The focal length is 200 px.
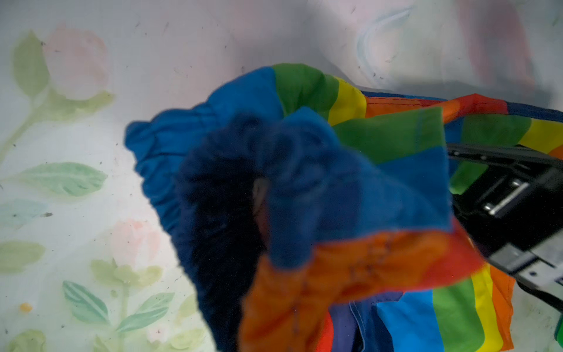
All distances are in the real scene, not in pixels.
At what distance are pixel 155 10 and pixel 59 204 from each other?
0.155 meters

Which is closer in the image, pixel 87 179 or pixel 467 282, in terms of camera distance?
pixel 87 179

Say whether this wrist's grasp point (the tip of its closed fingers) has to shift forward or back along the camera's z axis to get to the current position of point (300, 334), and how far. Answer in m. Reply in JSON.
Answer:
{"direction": "back", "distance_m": 0.034}

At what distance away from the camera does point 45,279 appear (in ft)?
0.521

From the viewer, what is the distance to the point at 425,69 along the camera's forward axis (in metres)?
0.211

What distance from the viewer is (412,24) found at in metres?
0.197

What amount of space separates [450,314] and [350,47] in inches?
10.32

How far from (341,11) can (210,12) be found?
0.377 ft

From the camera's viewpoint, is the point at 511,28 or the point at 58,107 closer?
the point at 58,107

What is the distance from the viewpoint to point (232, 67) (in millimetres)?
164

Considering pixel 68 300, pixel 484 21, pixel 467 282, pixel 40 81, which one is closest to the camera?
pixel 40 81

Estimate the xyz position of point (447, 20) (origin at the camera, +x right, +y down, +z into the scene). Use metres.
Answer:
(0.181, -0.165, 0.207)

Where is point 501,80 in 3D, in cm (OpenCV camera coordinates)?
(27.6, -12.5, 24.1)

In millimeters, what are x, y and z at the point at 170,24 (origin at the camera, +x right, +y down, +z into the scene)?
(-79, -116, 148)

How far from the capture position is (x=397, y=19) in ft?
0.631

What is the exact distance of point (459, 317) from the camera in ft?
0.633

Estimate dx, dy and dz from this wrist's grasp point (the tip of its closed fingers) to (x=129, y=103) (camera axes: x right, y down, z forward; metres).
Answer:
(-0.111, -0.113, 0.057)

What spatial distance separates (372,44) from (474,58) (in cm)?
13.6

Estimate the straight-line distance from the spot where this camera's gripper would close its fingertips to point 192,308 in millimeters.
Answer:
143

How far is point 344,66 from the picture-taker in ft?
0.617

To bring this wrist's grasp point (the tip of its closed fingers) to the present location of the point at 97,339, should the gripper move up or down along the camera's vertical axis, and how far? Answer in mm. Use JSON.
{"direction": "down", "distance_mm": 76}

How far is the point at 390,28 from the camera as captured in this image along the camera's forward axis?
19.2 cm

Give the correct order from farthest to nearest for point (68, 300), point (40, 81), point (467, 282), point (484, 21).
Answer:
point (484, 21) → point (467, 282) → point (68, 300) → point (40, 81)

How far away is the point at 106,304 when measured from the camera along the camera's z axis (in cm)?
17.5

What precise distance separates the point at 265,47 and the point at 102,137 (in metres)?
0.146

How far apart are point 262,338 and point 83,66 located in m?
0.199
